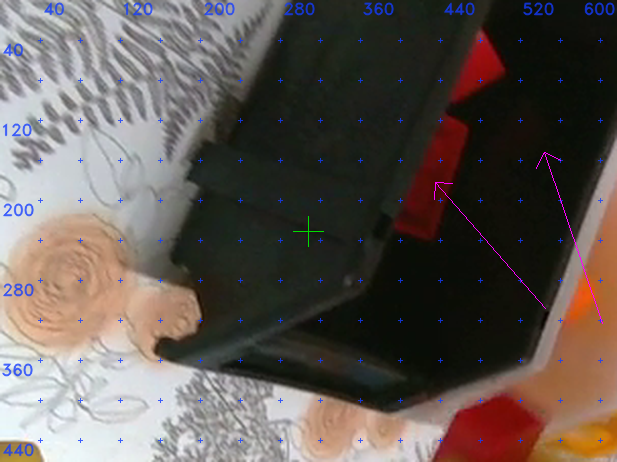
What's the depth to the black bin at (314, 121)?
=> In this image, the depth of the black bin at (314, 121) is roughly 9.2 in.
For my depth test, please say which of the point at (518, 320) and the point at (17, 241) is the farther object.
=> Out of the point at (518, 320) and the point at (17, 241), the one further from the camera is the point at (518, 320).
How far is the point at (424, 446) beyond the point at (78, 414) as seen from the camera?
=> The distance from the camera to the point at (424, 446) exceeds that to the point at (78, 414) by 5.9 in.
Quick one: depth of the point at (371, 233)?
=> The z-distance from the camera to the point at (371, 233) is 7.9 in.
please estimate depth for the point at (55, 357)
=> The point at (55, 357) sits 9.5 in from the camera.
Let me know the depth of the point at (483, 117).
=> Seen from the camera, the point at (483, 117) lies at a depth of 12.7 in.
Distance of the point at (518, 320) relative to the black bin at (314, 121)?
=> The direct distance between the black bin at (314, 121) and the point at (518, 320) works out to 4.4 in.
